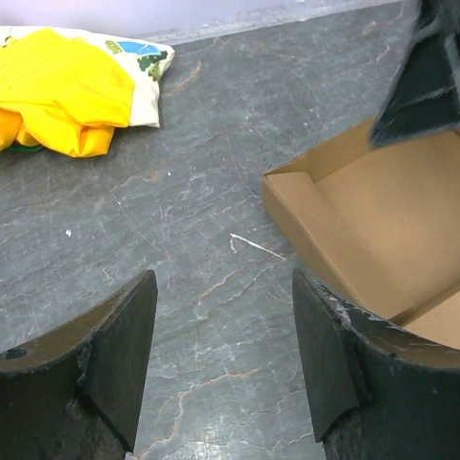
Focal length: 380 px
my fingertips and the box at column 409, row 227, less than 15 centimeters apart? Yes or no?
No.

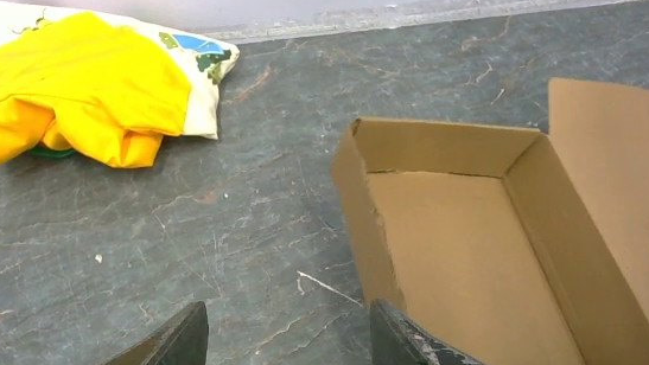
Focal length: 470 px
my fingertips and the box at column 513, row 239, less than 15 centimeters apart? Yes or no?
No.

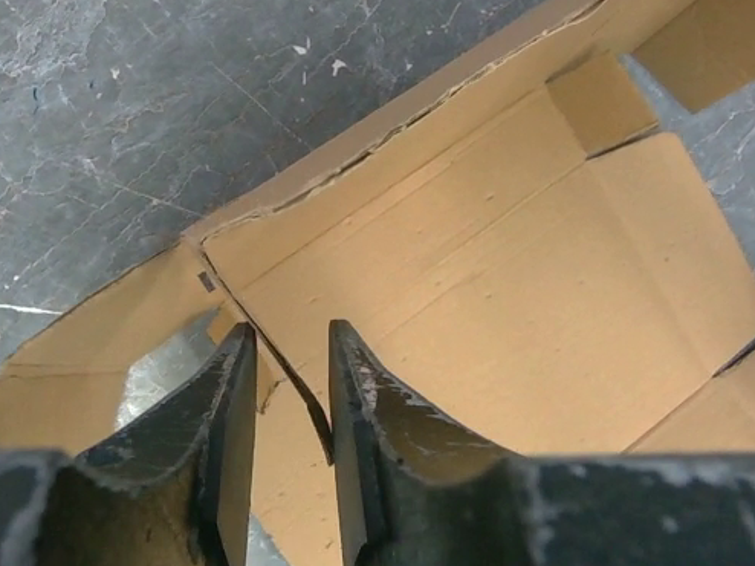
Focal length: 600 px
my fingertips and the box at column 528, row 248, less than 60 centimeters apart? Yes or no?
Yes.

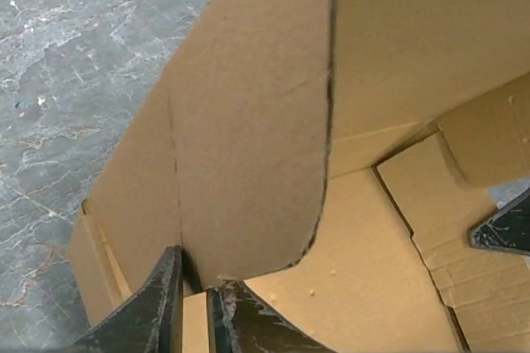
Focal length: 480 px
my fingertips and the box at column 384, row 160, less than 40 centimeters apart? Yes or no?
Yes.

